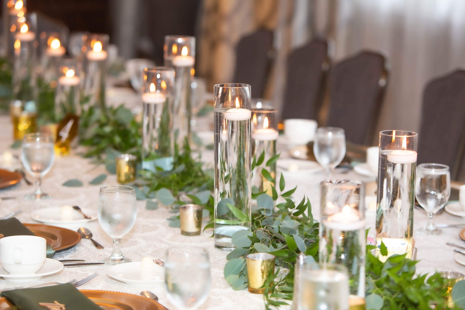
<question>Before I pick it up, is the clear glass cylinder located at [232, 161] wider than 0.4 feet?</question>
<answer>No</answer>
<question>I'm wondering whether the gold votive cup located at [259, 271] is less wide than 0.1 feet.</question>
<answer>No</answer>
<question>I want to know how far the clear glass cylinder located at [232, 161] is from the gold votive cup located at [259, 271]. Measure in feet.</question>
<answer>Around 0.9 feet, point to point.</answer>
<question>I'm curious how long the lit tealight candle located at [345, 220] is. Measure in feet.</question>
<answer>I make the lit tealight candle located at [345, 220] about 0.2 feet.</answer>
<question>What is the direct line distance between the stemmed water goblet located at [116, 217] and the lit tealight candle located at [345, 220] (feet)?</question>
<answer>It comes to 1.6 feet.</answer>
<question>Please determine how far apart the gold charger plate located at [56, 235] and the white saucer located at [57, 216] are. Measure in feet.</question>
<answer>Approximately 0.5 feet.</answer>
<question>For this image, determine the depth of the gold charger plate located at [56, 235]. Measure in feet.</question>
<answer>Close to 6.0 feet.</answer>
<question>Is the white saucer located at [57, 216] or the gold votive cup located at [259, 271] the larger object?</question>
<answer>The white saucer is the bigger object.</answer>
